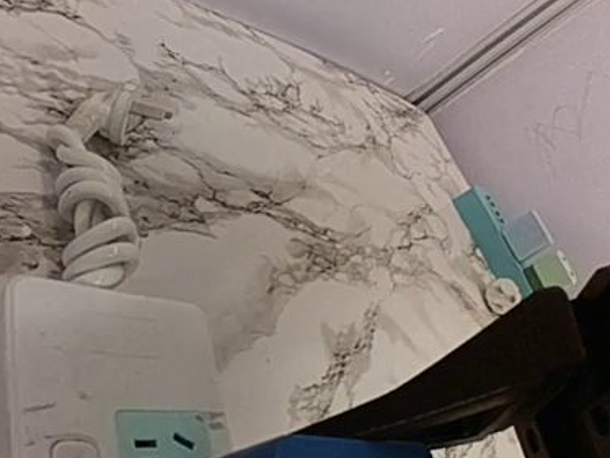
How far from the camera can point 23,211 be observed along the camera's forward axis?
0.662ft

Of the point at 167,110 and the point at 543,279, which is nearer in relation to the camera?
the point at 167,110

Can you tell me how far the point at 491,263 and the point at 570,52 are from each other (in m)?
0.33

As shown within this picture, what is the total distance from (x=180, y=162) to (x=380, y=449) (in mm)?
214

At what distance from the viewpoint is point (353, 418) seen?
118 millimetres

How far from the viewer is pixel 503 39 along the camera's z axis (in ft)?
2.27

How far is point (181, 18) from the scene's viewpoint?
15.28 inches

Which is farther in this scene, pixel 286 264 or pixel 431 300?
pixel 431 300

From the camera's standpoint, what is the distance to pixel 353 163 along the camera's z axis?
454mm

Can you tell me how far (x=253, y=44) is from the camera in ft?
1.47

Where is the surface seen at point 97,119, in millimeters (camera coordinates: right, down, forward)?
(-101, -55, 253)

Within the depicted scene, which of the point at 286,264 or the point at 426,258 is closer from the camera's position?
the point at 286,264

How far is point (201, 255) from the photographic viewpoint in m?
0.26

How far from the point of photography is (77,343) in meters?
0.15

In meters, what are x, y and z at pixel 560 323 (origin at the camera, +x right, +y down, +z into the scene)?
(0.055, 0.019, 0.110)

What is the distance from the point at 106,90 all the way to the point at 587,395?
0.865 ft

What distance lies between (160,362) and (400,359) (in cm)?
20.6

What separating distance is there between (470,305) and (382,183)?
13.6cm

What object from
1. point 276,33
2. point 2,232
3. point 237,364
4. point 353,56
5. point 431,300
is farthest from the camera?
point 353,56

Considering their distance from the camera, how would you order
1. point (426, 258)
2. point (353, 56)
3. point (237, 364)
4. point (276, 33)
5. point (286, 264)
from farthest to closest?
point (353, 56) > point (276, 33) > point (426, 258) > point (286, 264) > point (237, 364)

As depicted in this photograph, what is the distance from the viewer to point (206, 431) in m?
0.17

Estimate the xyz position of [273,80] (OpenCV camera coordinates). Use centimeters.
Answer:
(-2.5, -12.0, 43.5)

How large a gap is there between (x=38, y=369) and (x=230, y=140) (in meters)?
0.22
